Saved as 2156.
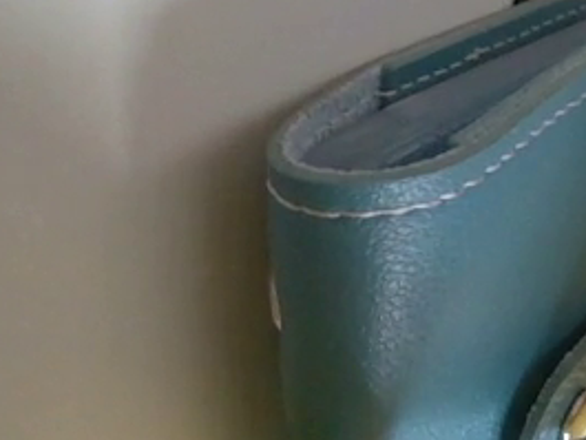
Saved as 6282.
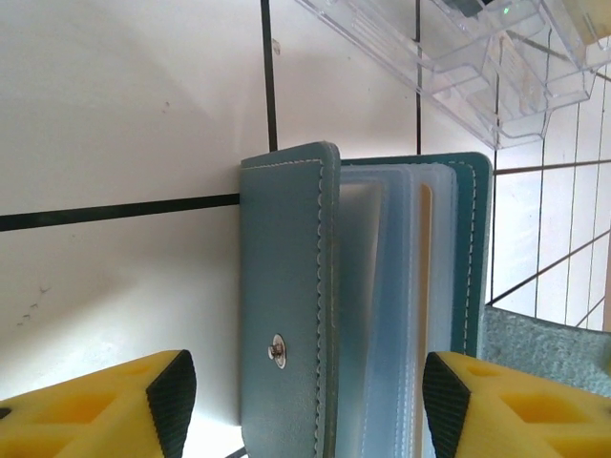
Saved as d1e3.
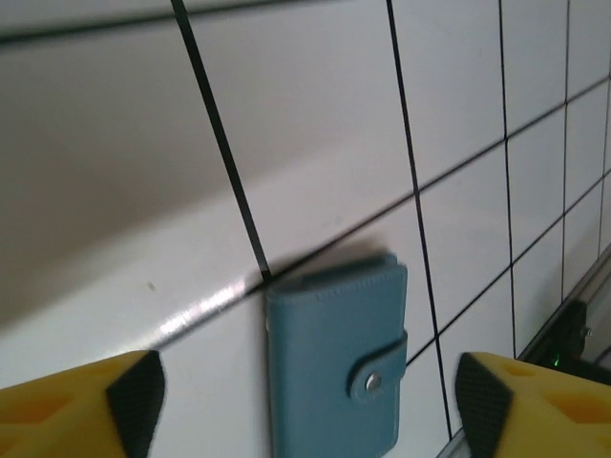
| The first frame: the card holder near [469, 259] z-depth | 8.3cm |
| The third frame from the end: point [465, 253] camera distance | 8.2cm |
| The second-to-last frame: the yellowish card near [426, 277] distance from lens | 10.3cm |
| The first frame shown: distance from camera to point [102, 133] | 7.1cm |
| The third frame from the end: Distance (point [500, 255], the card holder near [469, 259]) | 0.7cm |
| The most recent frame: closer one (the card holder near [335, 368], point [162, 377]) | point [162, 377] |
